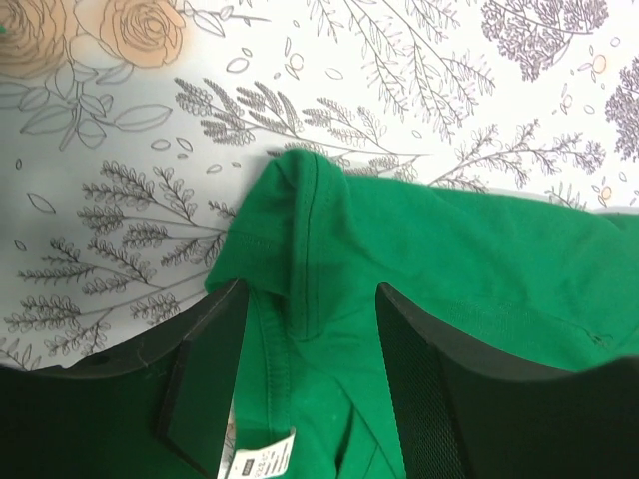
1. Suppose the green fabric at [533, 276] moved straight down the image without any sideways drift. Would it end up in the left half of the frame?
no
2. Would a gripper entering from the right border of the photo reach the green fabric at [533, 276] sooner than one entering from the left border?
yes
